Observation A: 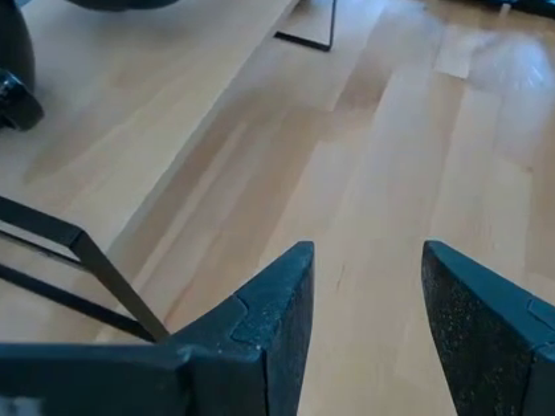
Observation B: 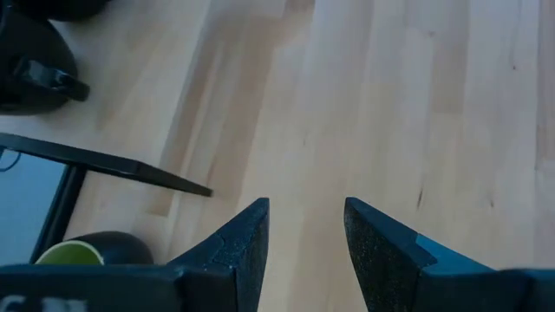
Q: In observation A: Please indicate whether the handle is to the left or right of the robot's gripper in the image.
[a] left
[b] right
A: a
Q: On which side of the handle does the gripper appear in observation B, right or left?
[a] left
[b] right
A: b
